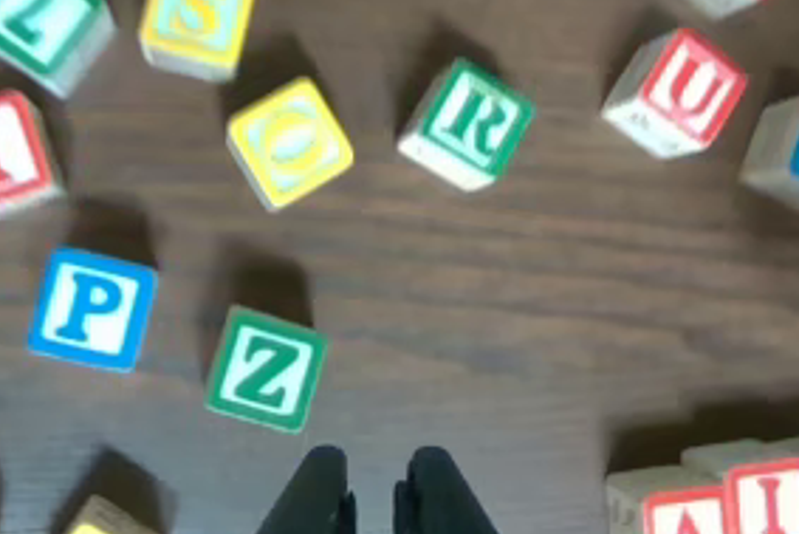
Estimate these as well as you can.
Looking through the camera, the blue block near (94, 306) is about 26.4 cm away.
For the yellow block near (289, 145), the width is 3.3 cm.
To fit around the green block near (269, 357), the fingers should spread 2.9 cm.
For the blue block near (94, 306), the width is 3.0 cm.
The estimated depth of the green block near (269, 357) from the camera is 27.2 cm.
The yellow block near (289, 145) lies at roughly 27.8 cm from the camera.
